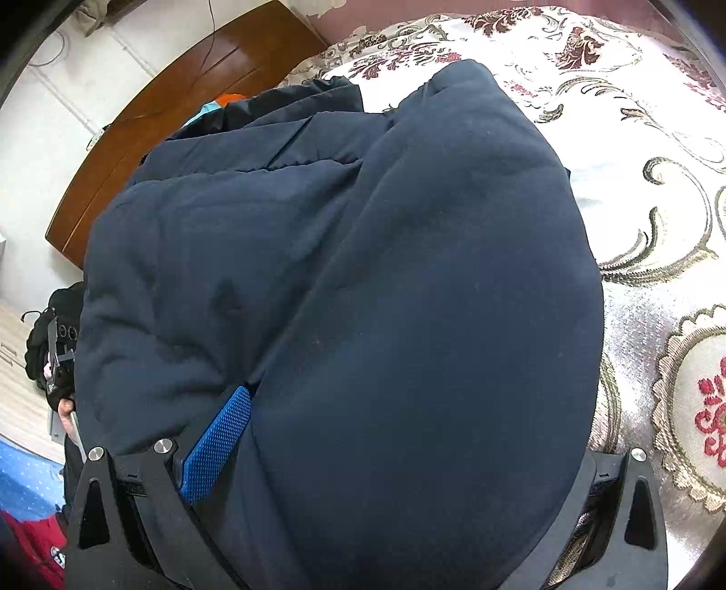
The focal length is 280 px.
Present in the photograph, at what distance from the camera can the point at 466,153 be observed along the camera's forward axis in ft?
0.28

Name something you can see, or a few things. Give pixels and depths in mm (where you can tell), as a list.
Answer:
- jacket (363, 282)
- bedspread (657, 226)
- wooden headboard (172, 118): 698 mm

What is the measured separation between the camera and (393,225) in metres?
0.09

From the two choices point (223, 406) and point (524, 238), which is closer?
point (524, 238)

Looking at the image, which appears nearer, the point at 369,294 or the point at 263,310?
the point at 369,294

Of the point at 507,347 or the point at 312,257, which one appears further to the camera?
the point at 312,257

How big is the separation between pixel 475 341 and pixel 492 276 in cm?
1.8

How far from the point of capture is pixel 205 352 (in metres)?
0.12

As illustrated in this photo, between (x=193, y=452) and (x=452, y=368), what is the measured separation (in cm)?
7.8

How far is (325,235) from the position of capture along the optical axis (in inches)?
4.44

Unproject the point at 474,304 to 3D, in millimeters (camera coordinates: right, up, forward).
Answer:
(28, 1, 70)

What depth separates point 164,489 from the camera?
0.04 metres

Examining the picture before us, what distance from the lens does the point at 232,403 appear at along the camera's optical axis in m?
0.10

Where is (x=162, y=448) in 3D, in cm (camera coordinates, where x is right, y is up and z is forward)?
(-6.2, -4.2, 6.1)

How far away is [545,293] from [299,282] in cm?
8.9

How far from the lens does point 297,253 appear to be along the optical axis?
0.11 metres

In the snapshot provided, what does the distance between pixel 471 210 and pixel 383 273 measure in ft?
0.11

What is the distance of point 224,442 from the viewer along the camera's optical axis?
0.08 metres
